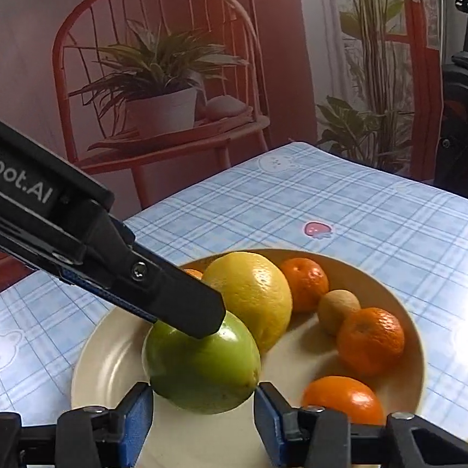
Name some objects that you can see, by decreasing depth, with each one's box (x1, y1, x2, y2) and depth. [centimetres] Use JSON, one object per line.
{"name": "potted green plant", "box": [71, 21, 247, 137], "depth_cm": 70.4}
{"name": "yellow fruit", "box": [317, 290, 361, 336], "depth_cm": 23.1}
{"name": "yellow fruit", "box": [202, 251, 292, 355], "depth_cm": 21.2}

